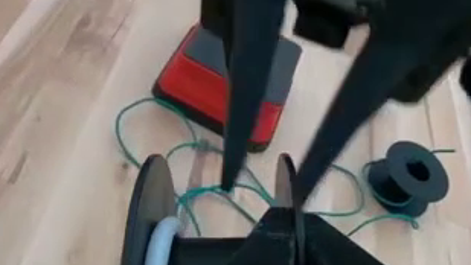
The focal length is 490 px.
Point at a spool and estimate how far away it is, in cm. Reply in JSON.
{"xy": [407, 177], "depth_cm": 45.3}
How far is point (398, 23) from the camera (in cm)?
14.4
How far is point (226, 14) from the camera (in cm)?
17.6
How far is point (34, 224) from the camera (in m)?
0.323
